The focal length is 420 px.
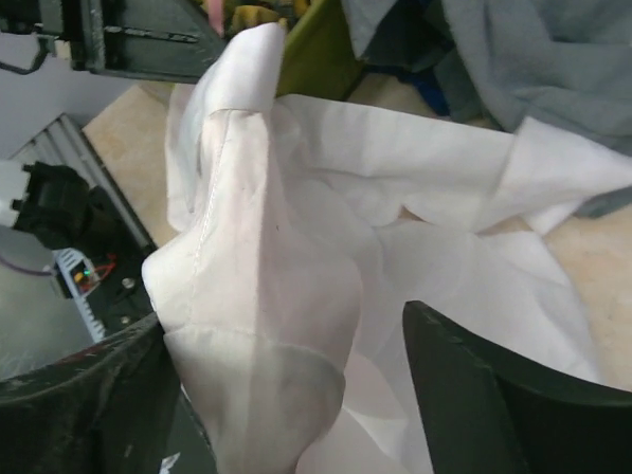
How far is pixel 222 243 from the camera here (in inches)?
4.24

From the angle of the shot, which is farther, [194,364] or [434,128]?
[434,128]

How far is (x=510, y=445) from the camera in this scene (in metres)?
0.075

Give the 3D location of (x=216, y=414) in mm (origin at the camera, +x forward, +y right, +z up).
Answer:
(108, -26, -47)

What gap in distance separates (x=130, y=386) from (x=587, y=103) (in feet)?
1.515

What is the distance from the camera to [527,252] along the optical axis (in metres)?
0.432

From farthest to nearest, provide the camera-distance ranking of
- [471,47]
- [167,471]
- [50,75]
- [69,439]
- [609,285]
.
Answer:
1. [50,75]
2. [167,471]
3. [609,285]
4. [471,47]
5. [69,439]

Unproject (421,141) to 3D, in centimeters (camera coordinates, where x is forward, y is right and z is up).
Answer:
(43.5, 11.0, 10.0)

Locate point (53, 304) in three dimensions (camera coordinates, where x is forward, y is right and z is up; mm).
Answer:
(577, -374, -96)

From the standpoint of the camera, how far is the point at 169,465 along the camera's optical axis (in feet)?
1.456

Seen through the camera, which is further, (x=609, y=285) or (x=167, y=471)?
(x=167, y=471)

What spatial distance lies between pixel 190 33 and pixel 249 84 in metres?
0.132

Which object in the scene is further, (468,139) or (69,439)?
(468,139)

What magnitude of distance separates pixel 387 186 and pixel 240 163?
38.3 cm

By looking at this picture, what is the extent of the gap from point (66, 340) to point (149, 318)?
1.749 ft

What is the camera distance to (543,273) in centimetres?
42.0

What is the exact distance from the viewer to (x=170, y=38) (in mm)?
224

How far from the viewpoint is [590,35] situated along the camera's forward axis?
43.8cm

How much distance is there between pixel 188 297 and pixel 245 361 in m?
0.022

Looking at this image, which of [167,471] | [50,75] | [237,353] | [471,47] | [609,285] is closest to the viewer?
[237,353]

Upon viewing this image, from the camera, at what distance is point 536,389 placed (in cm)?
6.7

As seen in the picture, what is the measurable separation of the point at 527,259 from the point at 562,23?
0.240m

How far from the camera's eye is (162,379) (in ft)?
0.378
